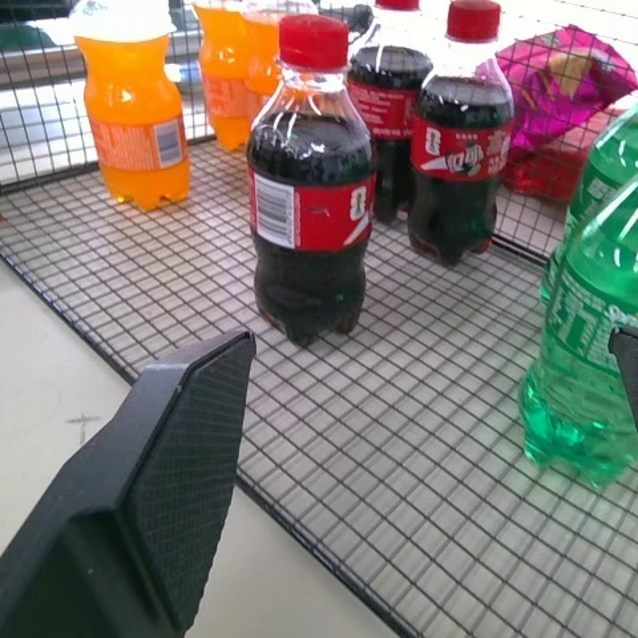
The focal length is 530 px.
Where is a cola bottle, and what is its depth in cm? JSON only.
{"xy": [313, 176], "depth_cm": 23.7}
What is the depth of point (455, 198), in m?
0.331
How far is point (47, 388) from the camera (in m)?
0.254
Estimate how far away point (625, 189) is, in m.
0.185
